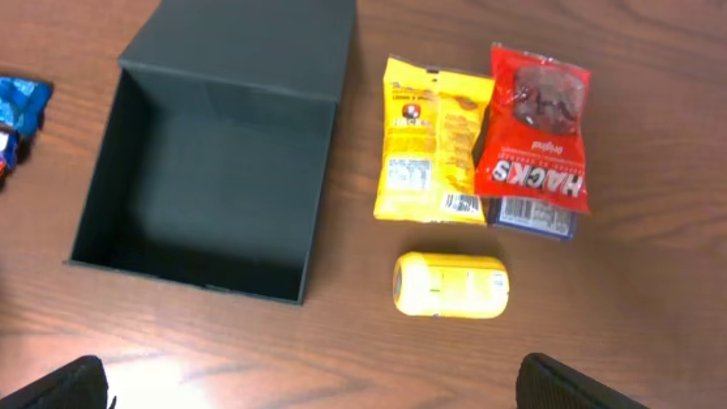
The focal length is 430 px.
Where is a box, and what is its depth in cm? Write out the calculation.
Pixel: (200, 211)
Opposite edges: (111, 113), (327, 153)
Span in pixels = √((327 - 111)² + (153 - 113)²) = 220 px
True span ≈ 20.8 cm
Distance from the camera = focal length × true span / span in pixels = 430 × 20.8 / 220 = 40.7 cm
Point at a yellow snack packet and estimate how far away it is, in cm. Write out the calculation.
Pixel: (435, 98)
Opposite edges: (385, 138), (475, 144)
Span in pixels = √((475 - 385)² + (144 - 138)²) = 90 px
True span ≈ 9.0 cm
Distance from the camera = focal length × true span / span in pixels = 430 × 9.0 / 90 = 43.0 cm
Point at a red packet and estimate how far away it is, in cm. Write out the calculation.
Pixel: (531, 167)
Opposite edges: (489, 121), (580, 133)
Span in pixels = √((580 - 489)² + (133 - 121)²) = 92 px
True span ≈ 8.9 cm
Distance from the camera = focal length × true span / span in pixels = 430 × 8.9 / 92 = 41.6 cm
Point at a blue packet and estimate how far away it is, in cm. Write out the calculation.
Pixel: (525, 214)
Opposite edges: (489, 207), (575, 225)
Span in pixels = √((575 - 489)² + (225 - 207)²) = 88 px
True span ≈ 8.3 cm
Distance from the camera = focal length × true span / span in pixels = 430 × 8.3 / 88 = 40.6 cm
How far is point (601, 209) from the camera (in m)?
0.44
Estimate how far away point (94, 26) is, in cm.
46.7
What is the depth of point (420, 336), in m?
0.41
